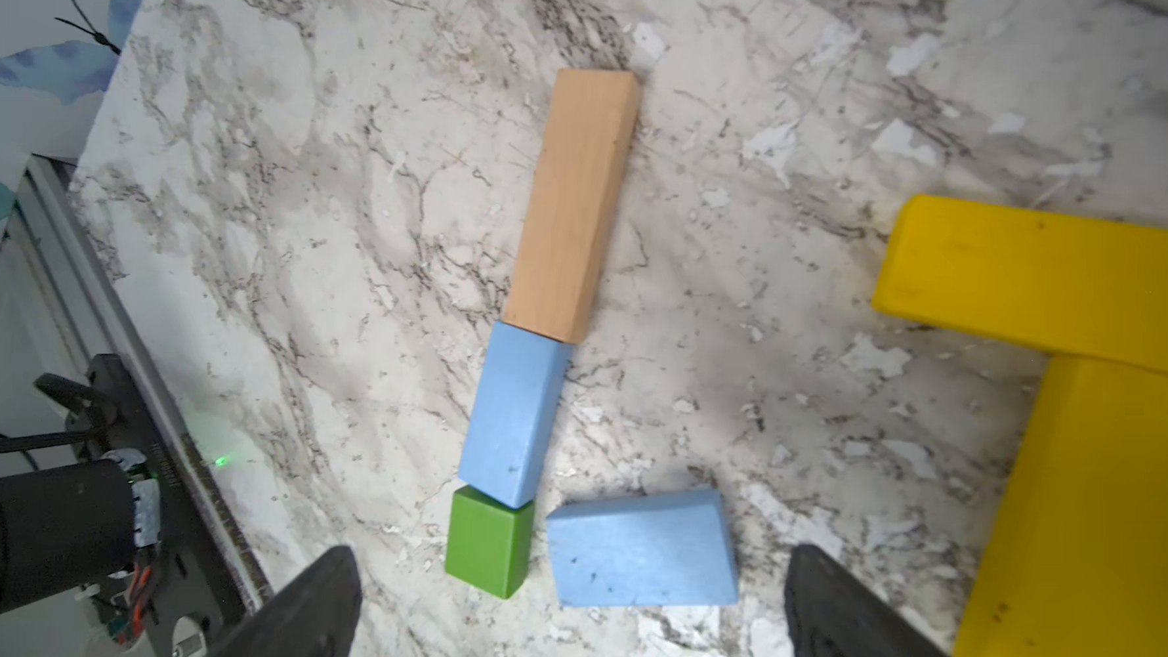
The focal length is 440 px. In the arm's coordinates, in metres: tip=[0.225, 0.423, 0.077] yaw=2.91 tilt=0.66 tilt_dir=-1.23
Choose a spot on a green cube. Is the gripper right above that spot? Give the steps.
Green cube: pixel (489, 530)
Where the gripper would land: (629, 499)
Error right in the image: about -0.054 m
Error up in the image: about -0.017 m
Image right, in the arm's axes = (cos(yaw), sin(yaw)) = (cos(2.91), sin(2.91)) = (-0.973, 0.230)
Image up, in the arm's axes = (-sin(yaw), cos(yaw)) = (-0.230, -0.973)
Move = error right * image right + error up * image up = -0.054 * (-0.973, 0.230) + (-0.017) * (-0.230, -0.973) = (0.056, 0.004) m
Goal = tip + move = (0.225, 0.423) + (0.056, 0.004) = (0.281, 0.427) m
Length of the move = sqrt(0.056^2 + 0.004^2) = 0.056 m
Lined up (within 0.02 m)? 0.056 >= 0.02, so no
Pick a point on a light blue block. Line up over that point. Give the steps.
Light blue block: pixel (638, 549)
Where the gripper would land: (629, 499)
Error right in the image: about 0.003 m
Error up in the image: about -0.015 m
Image right, in the arm's axes = (cos(yaw), sin(yaw)) = (cos(2.91), sin(2.91)) = (-0.973, 0.230)
Image up, in the arm's axes = (-sin(yaw), cos(yaw)) = (-0.230, -0.973)
Move = error right * image right + error up * image up = 0.003 * (-0.973, 0.230) + (-0.015) * (-0.230, -0.973) = (0.001, 0.015) m
Goal = tip + move = (0.225, 0.423) + (0.001, 0.015) = (0.226, 0.438) m
Length of the move = sqrt(0.001^2 + 0.015^2) = 0.015 m
Already lined up (within 0.02 m)? 0.015 < 0.02, so yes
